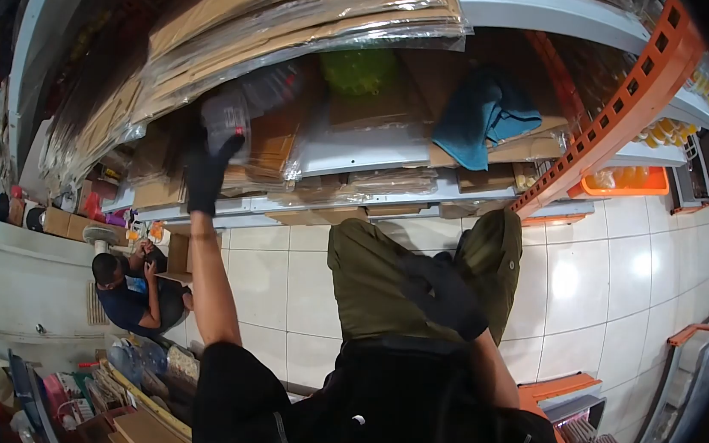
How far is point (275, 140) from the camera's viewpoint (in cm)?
51.2

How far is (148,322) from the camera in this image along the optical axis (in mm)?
1166

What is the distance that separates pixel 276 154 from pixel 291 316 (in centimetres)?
91.2

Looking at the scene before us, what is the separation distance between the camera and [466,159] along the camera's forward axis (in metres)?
0.391

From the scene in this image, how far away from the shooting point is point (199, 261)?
0.352 metres

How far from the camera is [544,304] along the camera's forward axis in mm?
876

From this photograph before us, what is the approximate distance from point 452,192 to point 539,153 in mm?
322

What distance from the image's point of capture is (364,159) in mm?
508

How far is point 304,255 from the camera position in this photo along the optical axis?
1.225m

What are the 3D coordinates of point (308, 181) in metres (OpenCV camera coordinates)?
(-0.129, -0.113, 0.736)

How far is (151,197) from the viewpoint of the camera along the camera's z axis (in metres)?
0.653

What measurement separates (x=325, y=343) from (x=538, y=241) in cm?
105.1

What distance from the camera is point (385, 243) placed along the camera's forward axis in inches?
29.17

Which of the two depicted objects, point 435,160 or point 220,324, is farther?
point 435,160

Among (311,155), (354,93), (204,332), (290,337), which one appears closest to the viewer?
(204,332)

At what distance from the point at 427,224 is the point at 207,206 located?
0.889 meters

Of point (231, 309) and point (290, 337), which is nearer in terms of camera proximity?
point (231, 309)

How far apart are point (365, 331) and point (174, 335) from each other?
198.9 cm

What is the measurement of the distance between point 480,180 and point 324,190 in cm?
43.3

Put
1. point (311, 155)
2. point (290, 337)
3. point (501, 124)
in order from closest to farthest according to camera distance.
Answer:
point (501, 124), point (311, 155), point (290, 337)

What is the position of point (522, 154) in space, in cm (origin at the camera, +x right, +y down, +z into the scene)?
(30.2, -11.7, 39.0)

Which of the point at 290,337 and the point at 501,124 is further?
the point at 290,337

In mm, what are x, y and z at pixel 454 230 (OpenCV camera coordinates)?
(414, 37, 1040)
